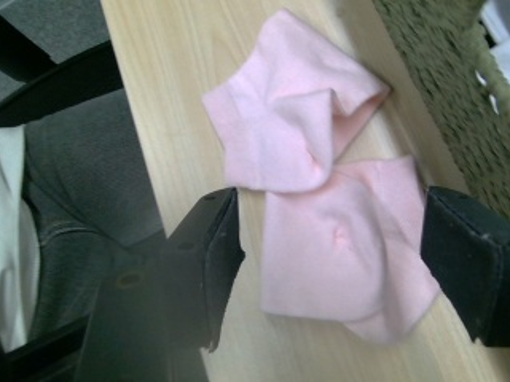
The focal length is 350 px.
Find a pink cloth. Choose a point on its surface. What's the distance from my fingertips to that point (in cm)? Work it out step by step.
Where the fingertips would meet: pixel (328, 210), depth ≈ 11.2 cm
Pink cloth: pixel (346, 274), depth ≈ 19.0 cm
Ahead = object depth - fingertip depth = 19.0 - 11.2 = 7.8 cm
Right of the fingertips ≈ 1.6 cm
Down from the fingertips ≈ 4.0 cm
Total distance = √(ahead² + right² + down²) = √(7.8² + 1.6² + 4.0²) = 8.9 cm
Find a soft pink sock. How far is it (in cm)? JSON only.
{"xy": [292, 107], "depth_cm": 20.8}
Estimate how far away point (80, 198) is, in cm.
32.8
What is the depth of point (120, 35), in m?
0.240
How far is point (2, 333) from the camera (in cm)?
25.9
